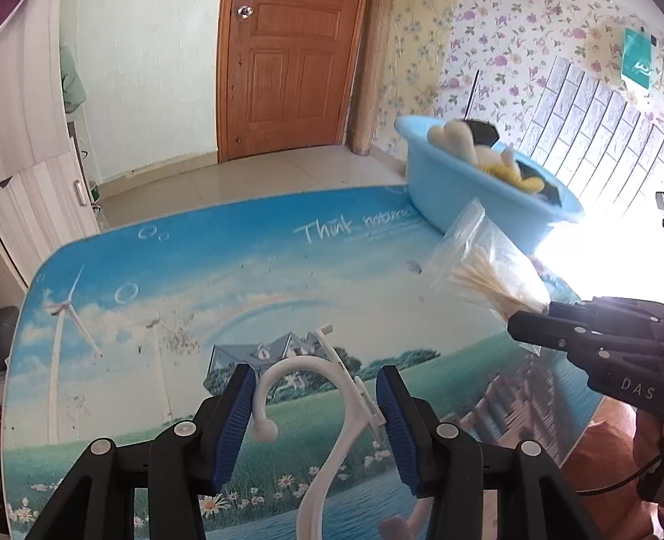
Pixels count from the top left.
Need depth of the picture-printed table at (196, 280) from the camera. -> 211 mm.
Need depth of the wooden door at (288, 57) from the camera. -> 1335 mm.
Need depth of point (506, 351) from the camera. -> 202 mm.
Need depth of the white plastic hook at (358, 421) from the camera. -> 109 mm.
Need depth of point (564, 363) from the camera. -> 201 mm.
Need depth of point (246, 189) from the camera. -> 1353 mm.
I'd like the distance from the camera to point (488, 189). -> 225 mm.
